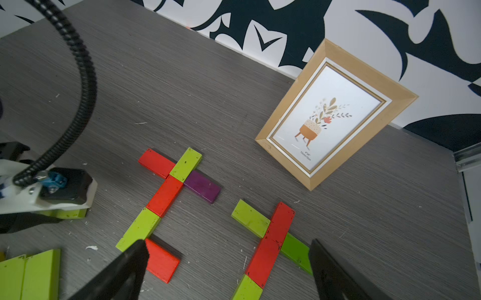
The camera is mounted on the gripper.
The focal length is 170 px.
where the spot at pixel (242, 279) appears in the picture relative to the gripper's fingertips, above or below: below
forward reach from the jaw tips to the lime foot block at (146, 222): 11.9 centimetres
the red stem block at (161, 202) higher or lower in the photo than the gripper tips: higher
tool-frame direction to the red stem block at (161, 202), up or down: down
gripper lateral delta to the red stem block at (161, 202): 11.4 centimetres left
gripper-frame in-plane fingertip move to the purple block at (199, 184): 5.7 centimetres left / 9.0 centimetres down
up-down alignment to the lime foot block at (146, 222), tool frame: 11.6 centimetres down
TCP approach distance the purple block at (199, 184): 17.2 centimetres
